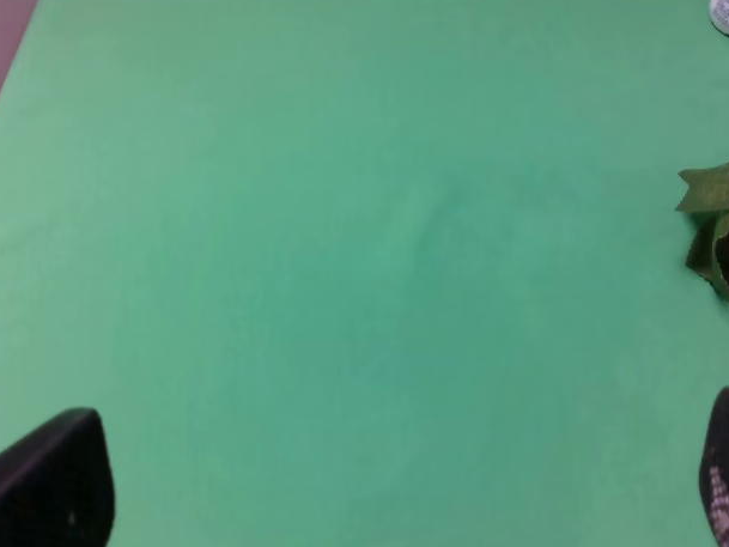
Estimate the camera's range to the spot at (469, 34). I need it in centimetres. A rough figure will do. Its depth is about 51 centimetres.
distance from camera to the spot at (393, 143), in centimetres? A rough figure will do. Roughly 45 centimetres.
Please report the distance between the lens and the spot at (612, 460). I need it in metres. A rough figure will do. Roughly 0.35 metres.
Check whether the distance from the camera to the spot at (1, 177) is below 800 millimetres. yep
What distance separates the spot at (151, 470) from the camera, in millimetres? Depth: 346 millimetres.
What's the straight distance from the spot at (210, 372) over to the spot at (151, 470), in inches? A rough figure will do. That's roughly 2 inches.
